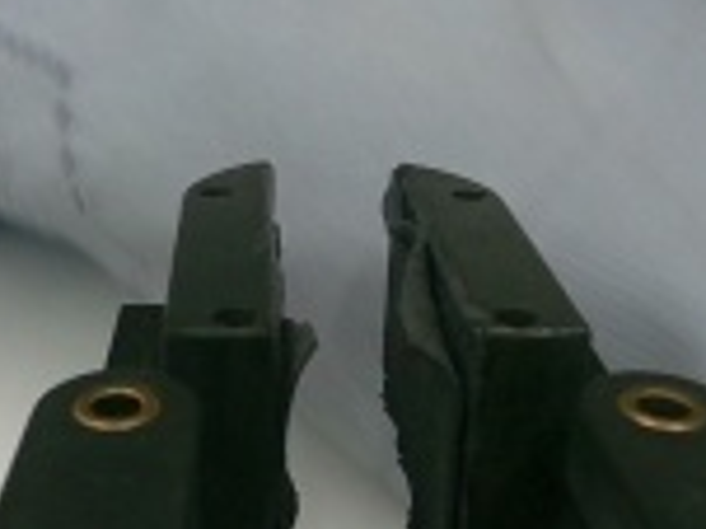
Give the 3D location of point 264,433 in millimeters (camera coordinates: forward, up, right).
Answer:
(81, -14, -7)

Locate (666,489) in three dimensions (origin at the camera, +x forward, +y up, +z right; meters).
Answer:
(0.067, -0.015, 0.020)

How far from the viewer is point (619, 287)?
0.164 meters

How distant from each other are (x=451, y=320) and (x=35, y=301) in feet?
0.434

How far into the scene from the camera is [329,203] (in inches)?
6.62

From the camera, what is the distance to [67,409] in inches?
2.87

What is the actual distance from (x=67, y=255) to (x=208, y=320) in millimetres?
132

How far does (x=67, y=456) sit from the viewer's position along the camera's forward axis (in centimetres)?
6.8

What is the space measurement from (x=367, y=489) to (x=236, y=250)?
3.28 inches

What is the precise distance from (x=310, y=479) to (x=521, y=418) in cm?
9.3

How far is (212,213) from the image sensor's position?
0.102 meters

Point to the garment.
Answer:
[582, 11]

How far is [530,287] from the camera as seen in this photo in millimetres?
89

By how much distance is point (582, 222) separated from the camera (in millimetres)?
170

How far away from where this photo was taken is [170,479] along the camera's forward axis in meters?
0.066
